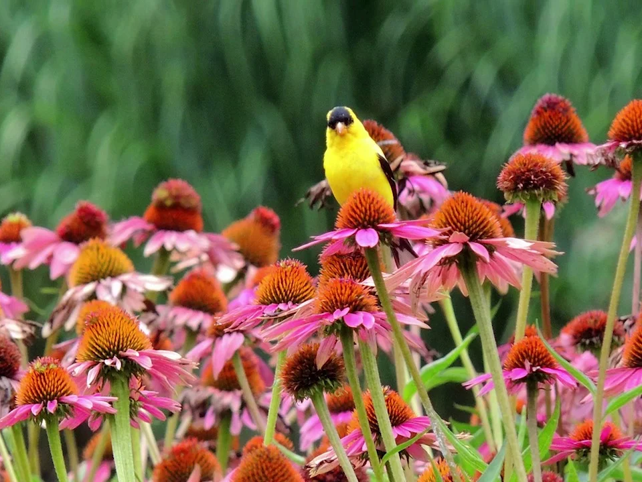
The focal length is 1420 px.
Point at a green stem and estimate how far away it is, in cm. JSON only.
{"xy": [406, 359], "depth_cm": 79.8}
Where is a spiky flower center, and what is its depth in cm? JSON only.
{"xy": [111, 335], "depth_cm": 87.8}
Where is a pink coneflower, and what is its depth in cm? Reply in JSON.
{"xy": [474, 249], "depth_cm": 80.4}
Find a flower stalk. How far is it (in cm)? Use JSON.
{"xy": [526, 270], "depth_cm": 90.2}
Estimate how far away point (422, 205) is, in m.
1.185
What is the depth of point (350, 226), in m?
0.835
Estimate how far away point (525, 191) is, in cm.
92.3
